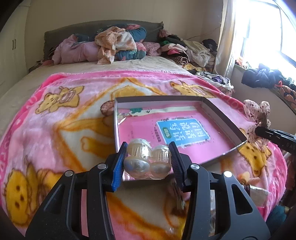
(1) How far back from the lens is the open shallow box located at (224, 118)?
Options: 15.5 centimeters | 53.6 centimeters | 99.7 centimeters | 28.8 centimeters
Solution: 28.8 centimeters
(2) Which is closest to the camera between pixel (73, 44) and the headboard located at (89, 28)?
Options: pixel (73, 44) | the headboard located at (89, 28)
Solution: pixel (73, 44)
(3) In three-dimensional space, how far apart are the headboard located at (89, 28) and the open shallow box located at (224, 118)?
Options: 205.6 centimeters | 131.9 centimeters
Solution: 205.6 centimeters
(4) Seen from the camera, which is farther off, pixel (178, 158) or pixel (210, 31)?
Options: pixel (178, 158) | pixel (210, 31)
Solution: pixel (210, 31)
(5) Depth to pixel (230, 143), please.
Options: 92.3 centimeters | 47.6 centimeters | 24.5 centimeters
Solution: 24.5 centimeters
(6) Pixel (101, 135) is how far from the camera?
Options: 38.7 centimeters | 23.0 centimeters
Solution: 23.0 centimeters
